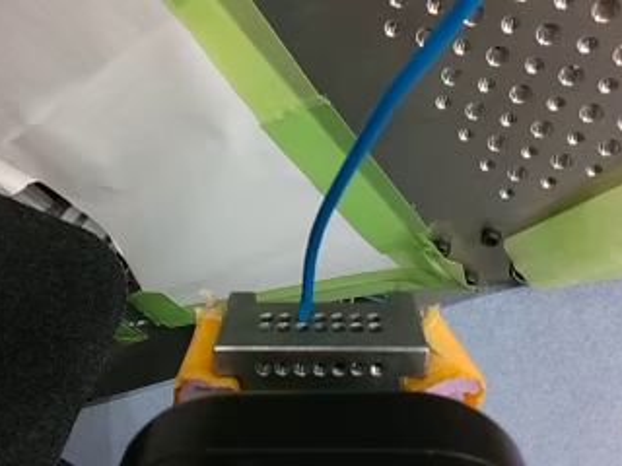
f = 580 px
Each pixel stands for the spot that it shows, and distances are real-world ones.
Operator: What's the distance between point [329, 125] and point [492, 214]? A rough figure will do.
Robot: Roughly 10 centimeters.
Operator: From the camera's point of view, is point [329, 125] or point [531, 426] farther away?
Robot: Point [531, 426].
Operator: Is point [500, 226] farther from the camera than point [589, 364], or is it the other way around?
Robot: Point [589, 364].
Operator: What's the distance from my viewpoint to point [251, 107]? A rough figure will do.
Robot: Roughly 30 centimeters.
Operator: Estimate how far from the lens point [284, 133] is. A rough figure will do.
Robot: Roughly 30 centimeters.
Operator: how far away is point [251, 107] from point [531, 426]
A rough figure will do.
Robot: Roughly 29 centimeters.
Operator: Quick check: how far is point [589, 364] from point [500, 226]? A rough figure will do.
Robot: Roughly 12 centimeters.
